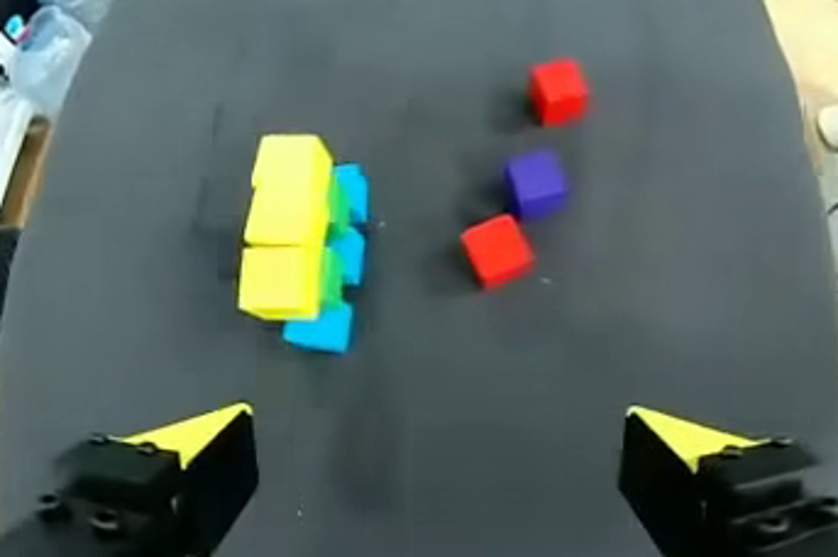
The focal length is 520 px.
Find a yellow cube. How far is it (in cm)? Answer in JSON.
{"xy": [279, 277], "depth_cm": 23.5}
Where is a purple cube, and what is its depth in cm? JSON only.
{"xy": [536, 177], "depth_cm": 30.3}
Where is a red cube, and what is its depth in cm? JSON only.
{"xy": [555, 86], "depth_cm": 32.3}
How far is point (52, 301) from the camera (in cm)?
34.2
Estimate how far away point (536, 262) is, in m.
0.316
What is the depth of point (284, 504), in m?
0.277
